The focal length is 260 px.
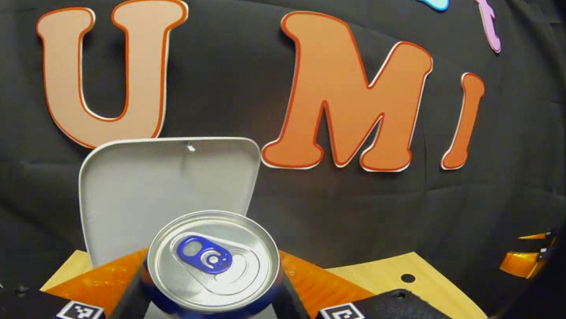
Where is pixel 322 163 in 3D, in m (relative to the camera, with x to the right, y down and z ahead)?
(0.082, 0.010, 0.514)

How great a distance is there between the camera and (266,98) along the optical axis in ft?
1.404

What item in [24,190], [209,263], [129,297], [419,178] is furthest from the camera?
[419,178]

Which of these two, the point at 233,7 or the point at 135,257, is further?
the point at 233,7

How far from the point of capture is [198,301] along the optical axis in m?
0.091

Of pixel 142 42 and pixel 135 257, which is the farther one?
pixel 142 42

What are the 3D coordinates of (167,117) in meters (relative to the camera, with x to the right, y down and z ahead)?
(-0.196, -0.081, 0.393)

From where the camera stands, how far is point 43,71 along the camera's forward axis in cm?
29.8

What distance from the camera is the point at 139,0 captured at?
0.288m

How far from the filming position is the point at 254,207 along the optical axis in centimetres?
52.2

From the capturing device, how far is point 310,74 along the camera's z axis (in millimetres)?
425

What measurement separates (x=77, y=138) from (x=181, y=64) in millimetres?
267

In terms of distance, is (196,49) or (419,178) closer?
(196,49)

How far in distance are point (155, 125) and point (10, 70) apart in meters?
0.371

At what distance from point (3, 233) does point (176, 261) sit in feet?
2.462

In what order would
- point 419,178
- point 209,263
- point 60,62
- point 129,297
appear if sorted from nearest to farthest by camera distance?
point 129,297
point 209,263
point 60,62
point 419,178

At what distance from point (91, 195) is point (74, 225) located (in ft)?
1.623

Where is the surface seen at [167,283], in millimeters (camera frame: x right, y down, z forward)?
(-46, 65, 92)

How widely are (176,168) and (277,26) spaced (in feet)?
1.084

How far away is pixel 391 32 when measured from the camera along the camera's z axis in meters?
0.451

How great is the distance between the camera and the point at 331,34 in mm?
408

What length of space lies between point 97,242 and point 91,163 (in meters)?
0.106

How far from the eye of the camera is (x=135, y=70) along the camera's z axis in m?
0.340
